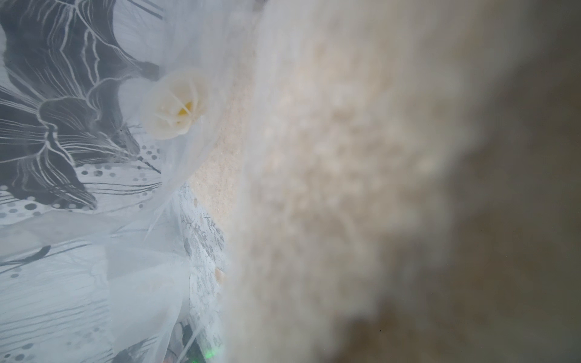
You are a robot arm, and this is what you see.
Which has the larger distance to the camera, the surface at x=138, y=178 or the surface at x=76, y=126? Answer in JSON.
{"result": "surface at x=138, y=178"}
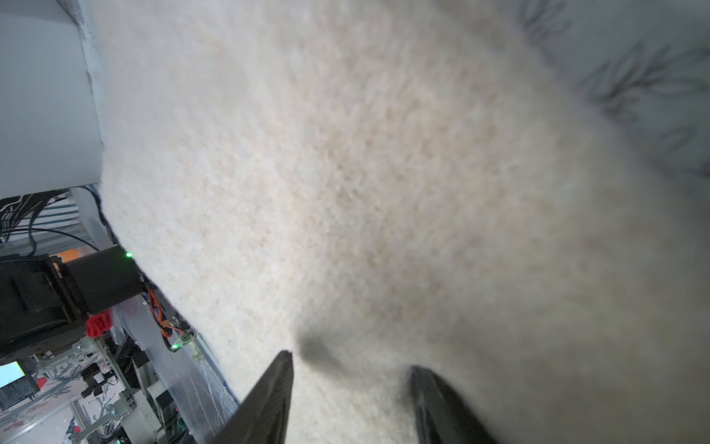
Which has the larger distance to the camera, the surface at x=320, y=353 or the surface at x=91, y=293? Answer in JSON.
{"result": "surface at x=91, y=293"}
